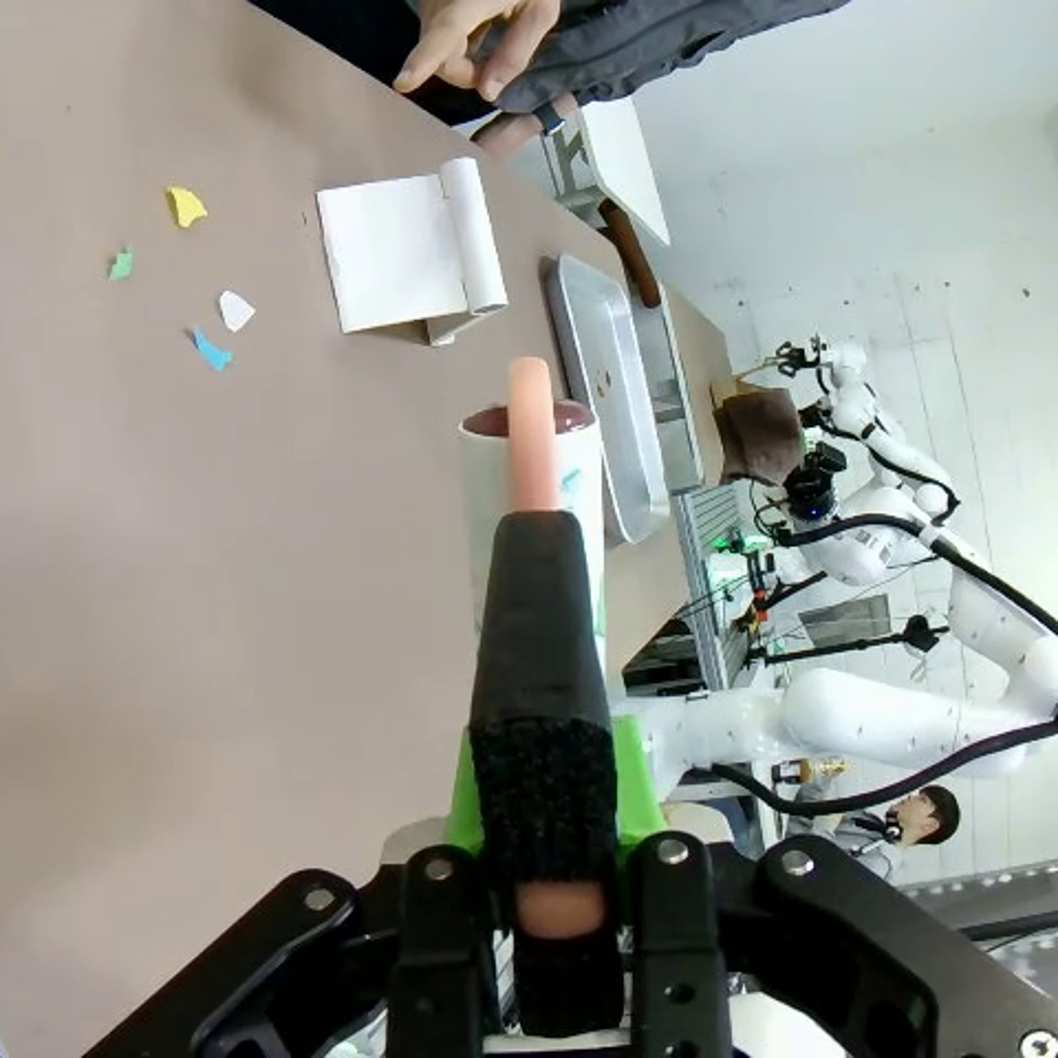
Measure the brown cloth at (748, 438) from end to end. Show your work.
True size: about 11.4 cm
Opposite edges: (721, 441), (800, 433)
Size in the image = sqrt((800 - 721)^2 + (441 - 433)^2) = 79 px
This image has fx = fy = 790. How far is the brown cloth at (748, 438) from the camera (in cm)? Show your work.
Depth = focal length * true size / size in the image = 790 * 11.4 / 79 = 114.0 cm
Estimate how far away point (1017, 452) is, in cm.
347.4
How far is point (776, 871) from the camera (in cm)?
10.1
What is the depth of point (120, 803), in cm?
28.8
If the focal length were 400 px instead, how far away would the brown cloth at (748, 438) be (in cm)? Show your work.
Depth = focal length * true size / size in the image = 400 * 11.4 / 79 = 57.7 cm
